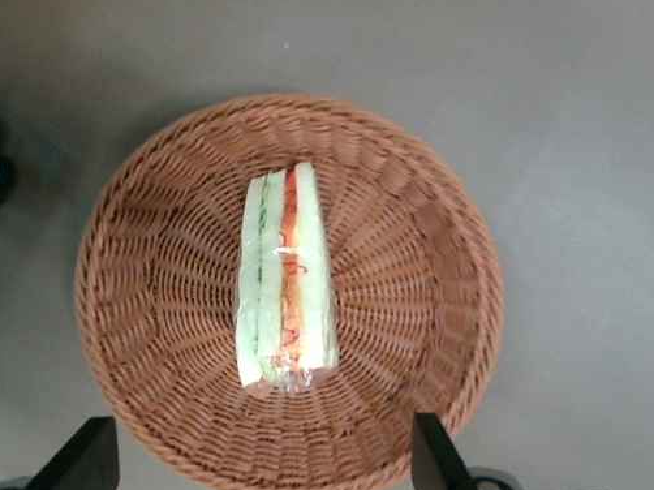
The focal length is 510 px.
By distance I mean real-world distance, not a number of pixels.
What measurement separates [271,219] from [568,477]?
32.7cm

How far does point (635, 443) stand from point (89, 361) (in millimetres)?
429

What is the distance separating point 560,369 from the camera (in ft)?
1.293

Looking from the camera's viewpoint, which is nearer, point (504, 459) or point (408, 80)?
point (408, 80)

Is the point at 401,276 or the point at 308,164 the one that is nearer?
the point at 308,164

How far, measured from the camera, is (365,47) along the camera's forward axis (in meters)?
0.360

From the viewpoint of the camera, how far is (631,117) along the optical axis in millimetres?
358

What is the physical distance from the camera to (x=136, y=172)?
12.95 inches

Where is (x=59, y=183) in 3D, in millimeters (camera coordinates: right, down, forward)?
(-206, -48, 391)

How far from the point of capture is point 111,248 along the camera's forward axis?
351 millimetres

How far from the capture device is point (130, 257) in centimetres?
36.7

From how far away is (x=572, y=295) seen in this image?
383 millimetres

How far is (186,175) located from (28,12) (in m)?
0.169

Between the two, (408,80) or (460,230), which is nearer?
(460,230)

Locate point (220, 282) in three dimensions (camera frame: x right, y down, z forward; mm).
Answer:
(-79, 28, 379)

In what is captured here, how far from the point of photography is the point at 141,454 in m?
0.429

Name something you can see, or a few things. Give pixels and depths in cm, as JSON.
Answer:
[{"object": "sandwich", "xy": [285, 280], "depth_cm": 29.3}, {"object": "basket", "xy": [173, 416], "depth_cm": 38.6}]

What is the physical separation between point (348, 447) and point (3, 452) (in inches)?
11.94
